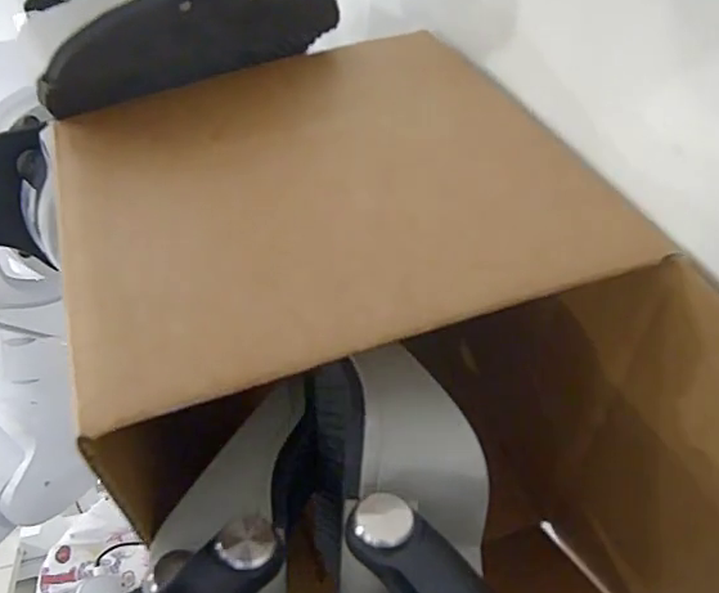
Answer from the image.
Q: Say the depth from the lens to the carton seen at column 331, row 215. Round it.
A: 9 centimetres
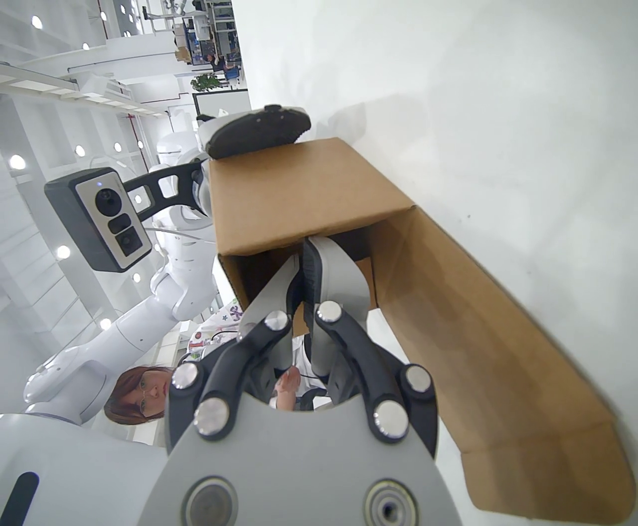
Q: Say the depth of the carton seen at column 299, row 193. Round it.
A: 11 centimetres
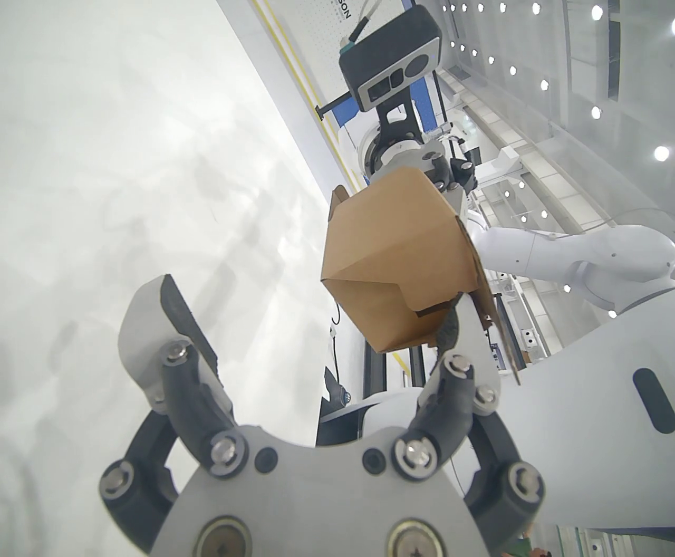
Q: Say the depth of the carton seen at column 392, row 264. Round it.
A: 13 centimetres
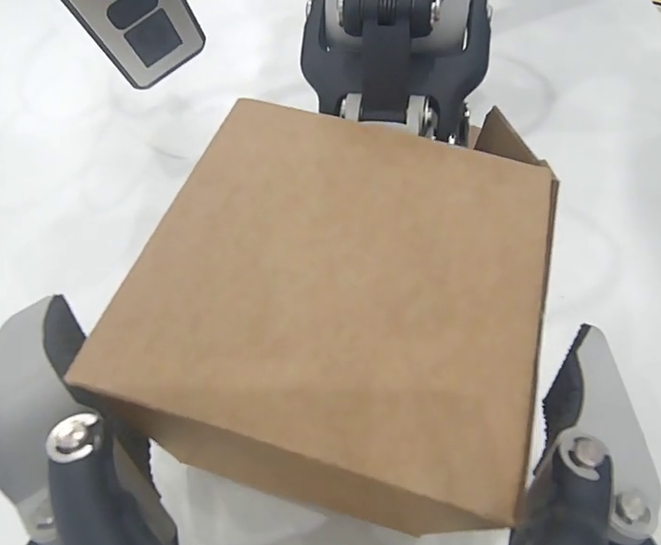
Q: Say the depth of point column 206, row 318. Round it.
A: 8 centimetres
